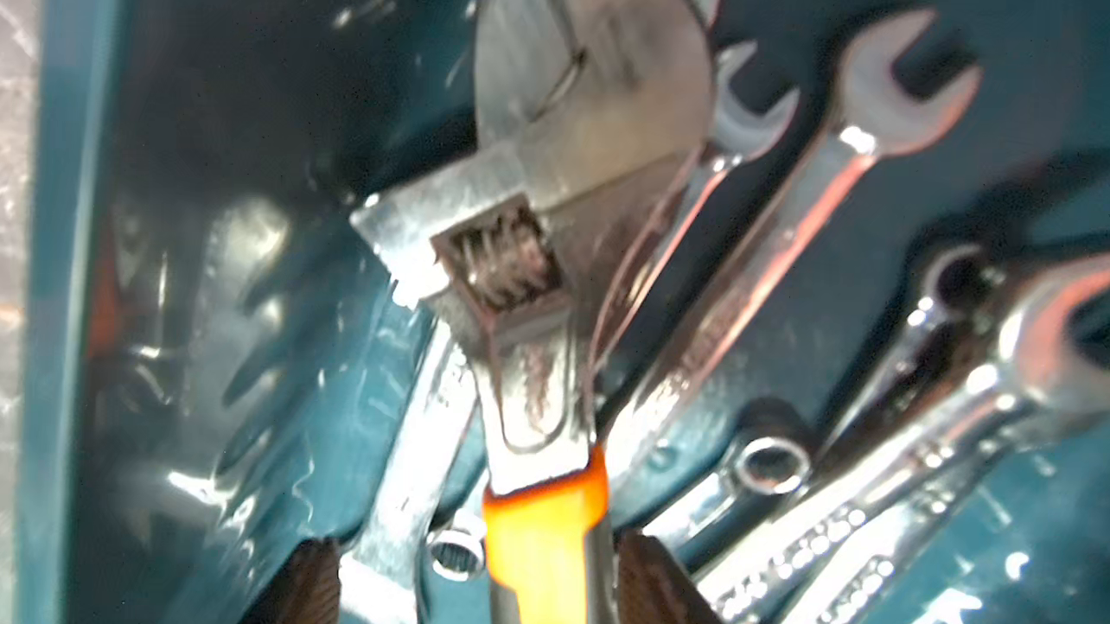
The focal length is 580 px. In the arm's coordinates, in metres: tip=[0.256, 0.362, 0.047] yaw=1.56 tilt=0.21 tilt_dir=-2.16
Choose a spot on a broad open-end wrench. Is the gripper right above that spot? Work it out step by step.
Broad open-end wrench: at (875, 124)
Spot straight below the gripper: (475, 573)
Error right in the picture: about 0.057 m
Error up in the picture: about 0.066 m
Picture right, in the arm's axes = (cos(yaw), sin(yaw)) = (cos(1.56), sin(1.56)) = (0.011, 1.000)
Picture up, in the arm's axes = (-sin(yaw), cos(yaw)) = (-1.000, 0.011)
Move = error right * picture right + error up * picture up = 0.057 * (0.011, 1.000) + 0.066 * (-1.000, 0.011) = (-0.065, 0.058) m
New position = tip + move = (0.256, 0.362) + (-0.065, 0.058) = (0.191, 0.420) m
Length of the move = sqrt((-0.065)^2 + 0.058^2) = 0.087 m
Lined up (within 0.02 m)? 0.087 >= 0.02, so no
